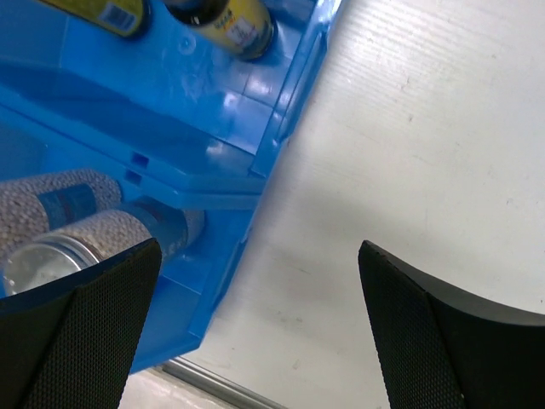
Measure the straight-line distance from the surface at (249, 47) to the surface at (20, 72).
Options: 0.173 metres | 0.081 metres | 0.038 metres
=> 0.173 metres
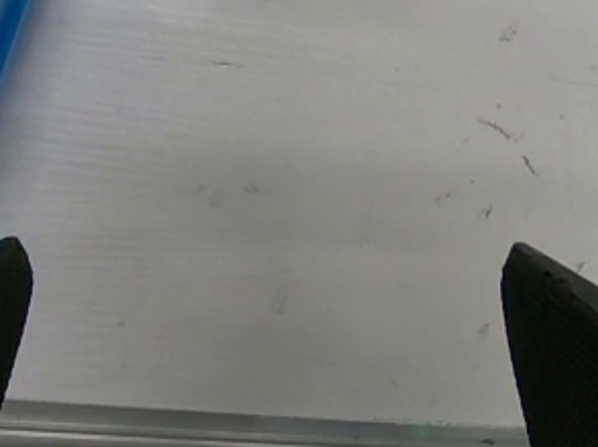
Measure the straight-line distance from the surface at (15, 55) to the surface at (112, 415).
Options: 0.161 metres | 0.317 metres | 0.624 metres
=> 0.161 metres
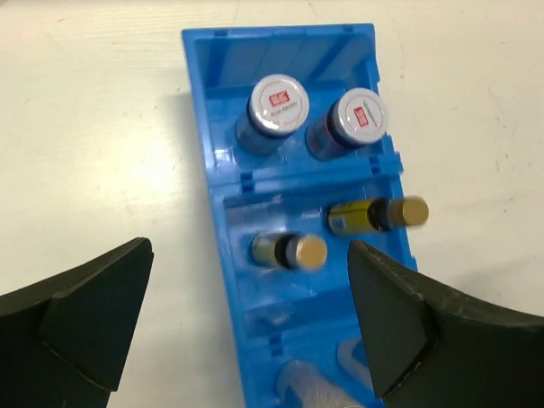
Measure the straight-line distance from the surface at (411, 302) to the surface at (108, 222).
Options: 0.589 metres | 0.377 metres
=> 0.377 metres
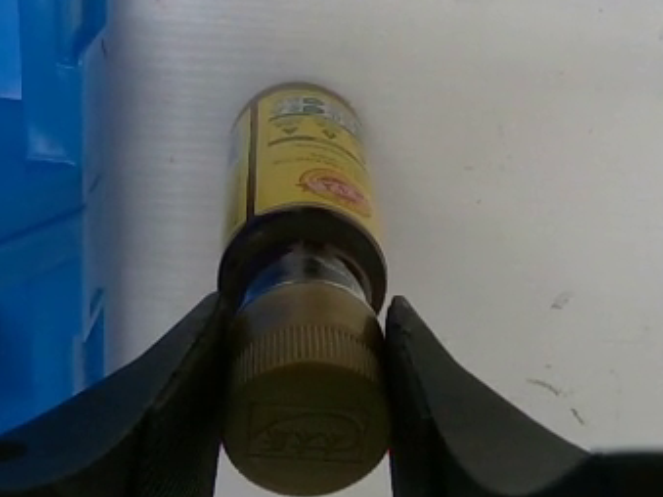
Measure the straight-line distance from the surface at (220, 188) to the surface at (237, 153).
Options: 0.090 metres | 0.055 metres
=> 0.055 metres
